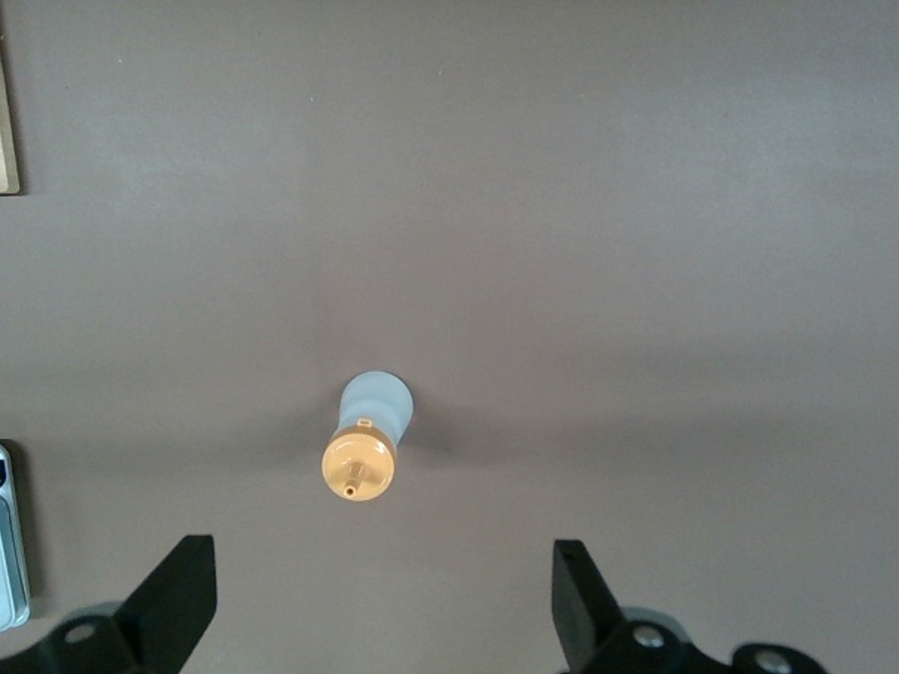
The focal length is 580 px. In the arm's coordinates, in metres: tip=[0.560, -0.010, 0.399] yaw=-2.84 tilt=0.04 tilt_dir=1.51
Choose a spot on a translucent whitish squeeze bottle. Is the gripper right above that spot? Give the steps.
Translucent whitish squeeze bottle: at (378, 399)
Going straight down, the gripper lands at: (417, 338)
Error right in the image: about -0.033 m
Error up in the image: about -0.042 m
Image right, in the arm's axes = (cos(yaw), sin(yaw)) = (cos(-2.84), sin(-2.84)) = (-0.955, -0.297)
Image up, in the arm's axes = (-sin(yaw), cos(yaw)) = (0.297, -0.955)
Move = error right * image right + error up * image up = -0.033 * (-0.955, -0.297) + (-0.042) * (0.297, -0.955) = (0.019, 0.050) m
New position = tip + move = (0.560, -0.010) + (0.019, 0.050) = (0.579, 0.040) m
Length of the move = sqrt(0.019^2 + 0.050^2) = 0.053 m
Lined up (within 0.02 m)? 0.053 >= 0.02, so no
